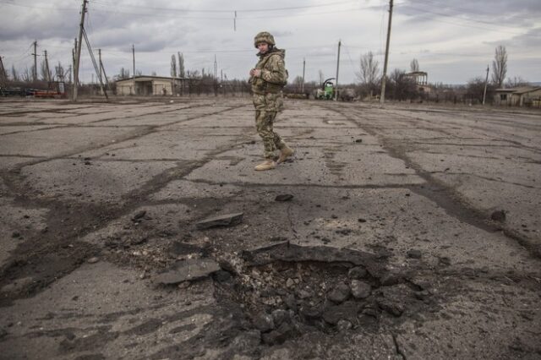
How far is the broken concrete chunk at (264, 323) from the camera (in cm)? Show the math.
Opposite edges: (252, 321), (273, 322)
True span ~ 9.5 cm
Span in pixels = sqrt((273 - 252)**2 + (322 - 321)**2) = 21 px
Focal length ~ 370 px
Distance = focal length * true span / span in pixels = 370 * 9.5 / 21 = 167.4 cm
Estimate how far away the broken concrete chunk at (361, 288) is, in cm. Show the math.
Opposite edges: (350, 289), (371, 289)
True span ~ 10.7 cm
Span in pixels = 371 - 350 = 21 px
Distance = focal length * true span / span in pixels = 370 * 10.7 / 21 = 188.5 cm
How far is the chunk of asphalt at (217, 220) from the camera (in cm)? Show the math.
Opposite edges: (195, 225), (242, 218)
True span ~ 34.2 cm
Span in pixels = sqrt((242 - 195)**2 + (225 - 218)**2) = 48 px
Distance = focal length * true span / span in pixels = 370 * 34.2 / 48 = 263.6 cm
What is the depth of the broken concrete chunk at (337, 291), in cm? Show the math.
Opposite edges: (327, 294), (350, 294)
True span ~ 11.4 cm
Span in pixels = 350 - 327 = 23 px
Distance = focal length * true span / span in pixels = 370 * 11.4 / 23 = 183.4 cm
